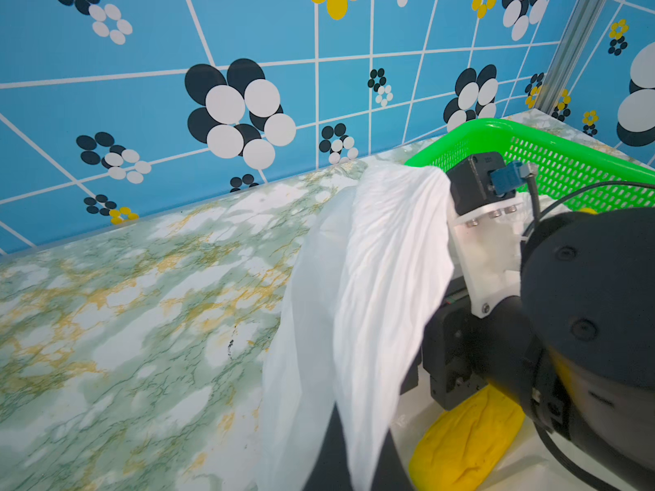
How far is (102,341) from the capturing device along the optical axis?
1.129ft

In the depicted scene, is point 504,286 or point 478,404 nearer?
point 504,286

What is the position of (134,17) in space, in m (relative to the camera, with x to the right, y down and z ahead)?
(-0.229, -0.255, 0.338)

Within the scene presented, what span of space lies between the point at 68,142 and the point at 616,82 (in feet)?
3.227

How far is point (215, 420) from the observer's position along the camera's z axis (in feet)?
0.924

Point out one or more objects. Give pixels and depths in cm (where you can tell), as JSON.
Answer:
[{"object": "green mesh basket", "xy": [542, 136]}, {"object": "yellow fruit", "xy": [468, 438], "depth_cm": 22.7}]

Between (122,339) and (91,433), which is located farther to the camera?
(122,339)

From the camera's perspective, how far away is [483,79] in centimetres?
55.2

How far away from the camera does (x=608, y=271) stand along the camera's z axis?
0.073 meters

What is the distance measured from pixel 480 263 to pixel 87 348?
409 millimetres

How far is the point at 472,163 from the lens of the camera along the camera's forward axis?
155 mm

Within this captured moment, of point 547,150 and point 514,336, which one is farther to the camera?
point 547,150

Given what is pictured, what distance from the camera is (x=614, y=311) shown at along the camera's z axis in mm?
67

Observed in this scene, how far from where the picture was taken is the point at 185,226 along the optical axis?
451mm

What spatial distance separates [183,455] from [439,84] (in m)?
0.652

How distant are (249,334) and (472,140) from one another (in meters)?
0.416

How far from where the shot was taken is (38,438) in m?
0.291

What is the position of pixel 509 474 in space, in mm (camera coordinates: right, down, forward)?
(152, 179, 226)
